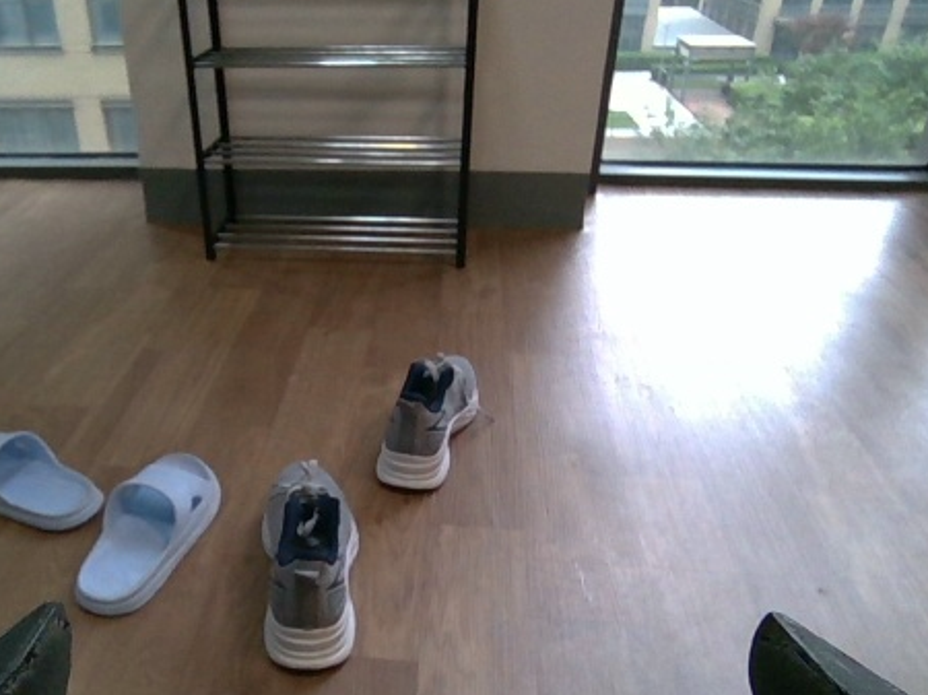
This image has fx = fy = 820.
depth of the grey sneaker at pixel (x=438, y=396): 38.2in
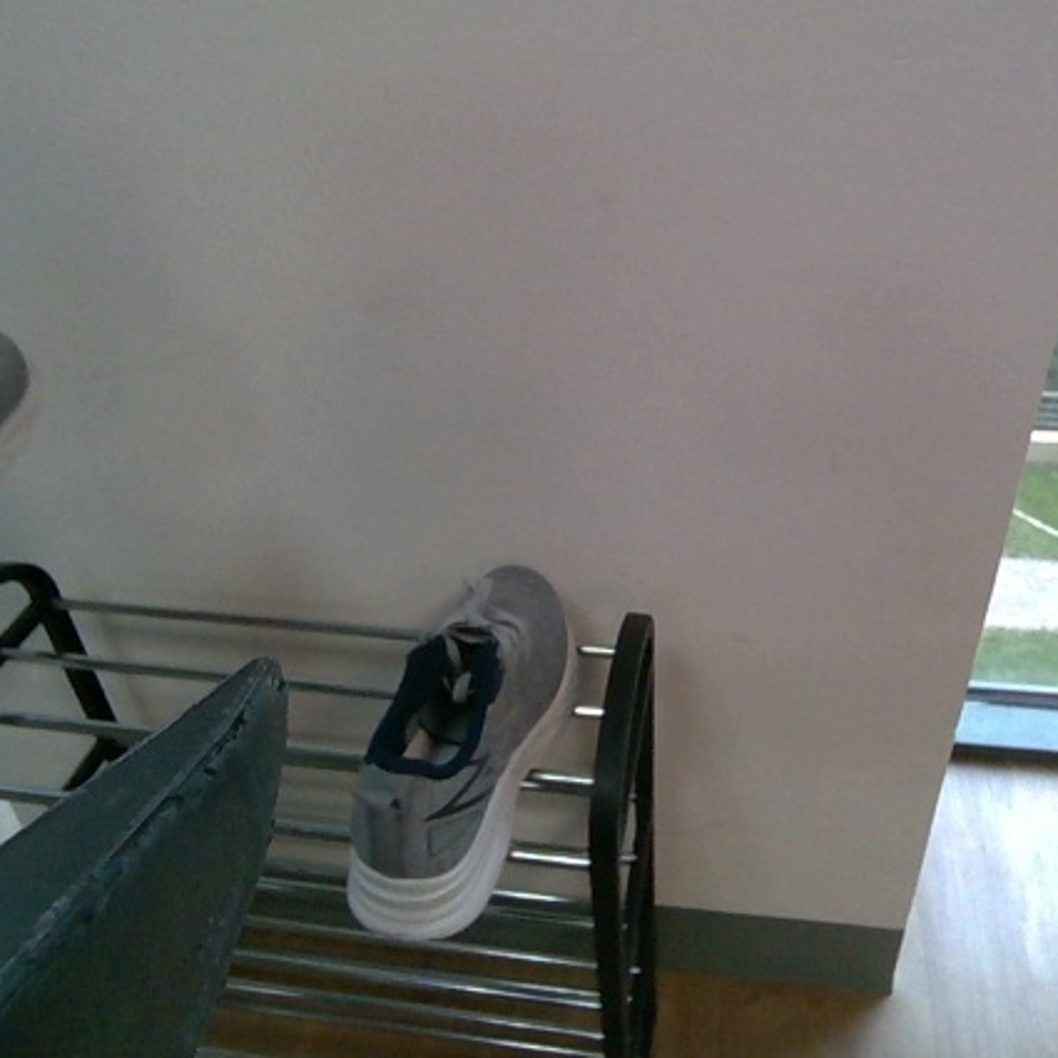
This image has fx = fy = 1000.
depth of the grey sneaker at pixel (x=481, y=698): 22.0in
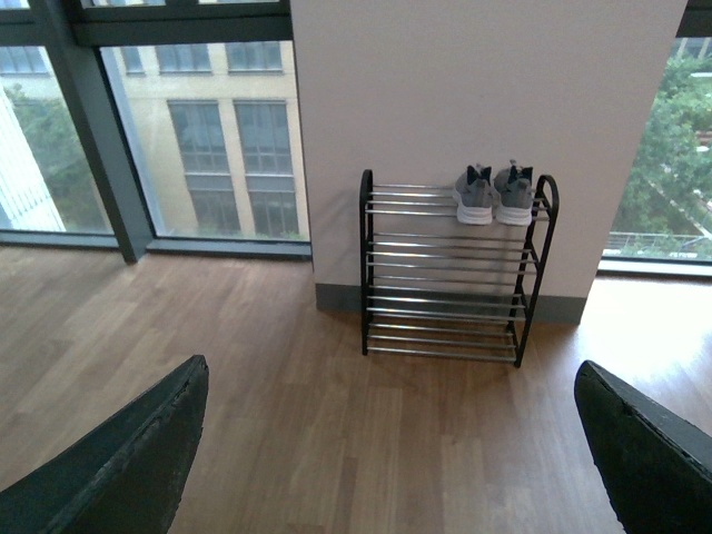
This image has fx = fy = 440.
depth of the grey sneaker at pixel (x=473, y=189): 41.0in
